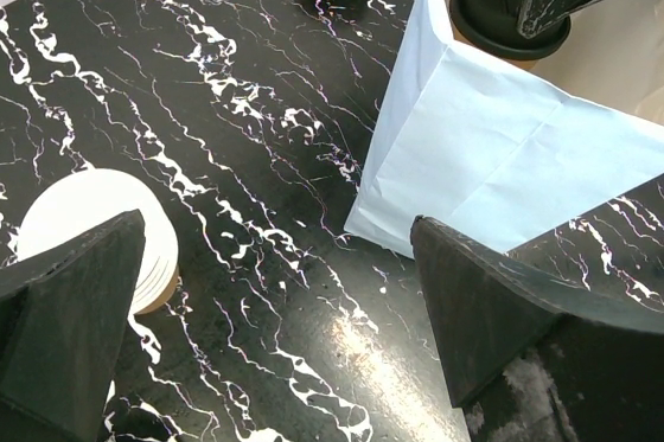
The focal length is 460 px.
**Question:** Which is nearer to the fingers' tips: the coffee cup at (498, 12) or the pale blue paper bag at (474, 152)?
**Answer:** pale blue paper bag

